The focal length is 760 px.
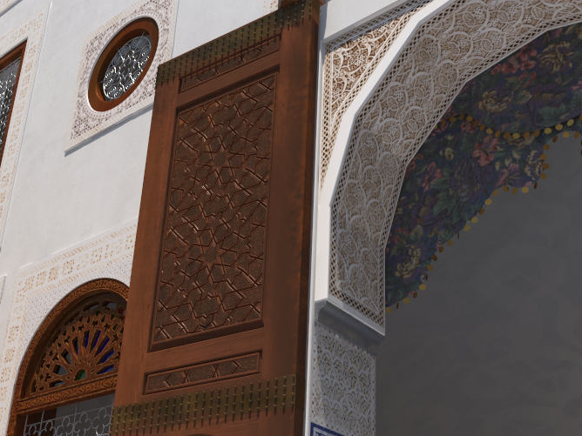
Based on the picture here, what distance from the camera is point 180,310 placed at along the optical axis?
2.00 meters

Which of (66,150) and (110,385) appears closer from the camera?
(110,385)

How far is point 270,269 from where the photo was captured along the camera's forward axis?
6.18 feet

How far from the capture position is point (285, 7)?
232 centimetres

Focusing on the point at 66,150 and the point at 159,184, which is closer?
the point at 159,184

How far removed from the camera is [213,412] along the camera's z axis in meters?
1.77

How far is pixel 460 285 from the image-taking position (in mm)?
4375

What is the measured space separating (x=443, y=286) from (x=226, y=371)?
283 cm

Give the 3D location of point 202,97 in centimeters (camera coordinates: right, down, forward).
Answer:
(-26, -35, 236)

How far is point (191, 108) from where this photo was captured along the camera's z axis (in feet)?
7.77

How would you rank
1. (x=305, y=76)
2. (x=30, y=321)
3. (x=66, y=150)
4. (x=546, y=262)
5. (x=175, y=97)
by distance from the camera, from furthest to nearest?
(x=546, y=262) > (x=66, y=150) > (x=30, y=321) > (x=175, y=97) > (x=305, y=76)

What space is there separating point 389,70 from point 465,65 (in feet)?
0.84

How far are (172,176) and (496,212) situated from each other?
2.66 meters

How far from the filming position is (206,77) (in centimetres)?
240

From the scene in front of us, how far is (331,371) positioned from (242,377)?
0.22 m

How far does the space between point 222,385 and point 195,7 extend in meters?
1.51

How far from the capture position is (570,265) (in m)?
4.00

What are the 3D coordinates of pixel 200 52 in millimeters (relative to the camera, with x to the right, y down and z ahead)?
(-270, -489, 2458)

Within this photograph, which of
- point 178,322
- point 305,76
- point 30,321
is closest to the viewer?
point 178,322

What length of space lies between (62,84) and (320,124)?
59.9 inches

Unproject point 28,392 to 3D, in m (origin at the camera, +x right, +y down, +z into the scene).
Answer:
(-0.87, 0.57, 2.50)

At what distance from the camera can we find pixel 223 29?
2638 millimetres
